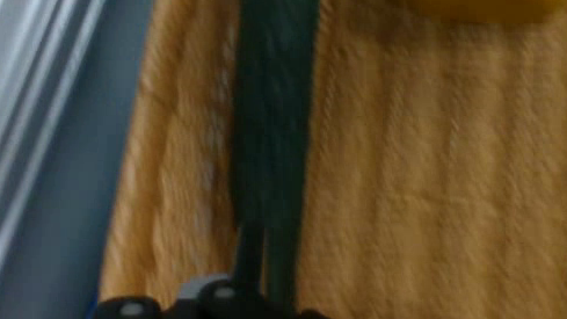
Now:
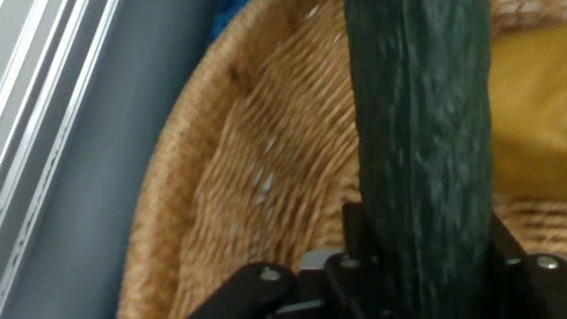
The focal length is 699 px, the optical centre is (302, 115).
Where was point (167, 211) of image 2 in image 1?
[170, 7]
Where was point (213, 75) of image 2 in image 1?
out of view
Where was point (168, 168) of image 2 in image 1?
out of view
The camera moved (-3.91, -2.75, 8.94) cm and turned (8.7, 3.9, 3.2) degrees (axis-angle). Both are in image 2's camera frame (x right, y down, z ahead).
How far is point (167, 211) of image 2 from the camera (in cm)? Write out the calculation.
Match in image 1: (170, 7)
Lens distortion: small
With the camera's turn undone = (170, 7) rotated by (-8.7, -3.9, -3.2) degrees = (119, 122)
Shift in y = 122 - 211 = -89 px
Pixels from centre = 122 - 115 = 7 px
Depth = (focal length * move down - pixels from centre * move ahead) / shift = (699 * (-2.75) - 7 * 8.94) / (-89) = (-1922.25 - 62.58) / (-89) = -1984.83 / (-89) = 22.3 cm
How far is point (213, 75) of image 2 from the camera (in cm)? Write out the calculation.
Match in image 1: out of view, so can't triangulate
Depth ~ 23.6 cm
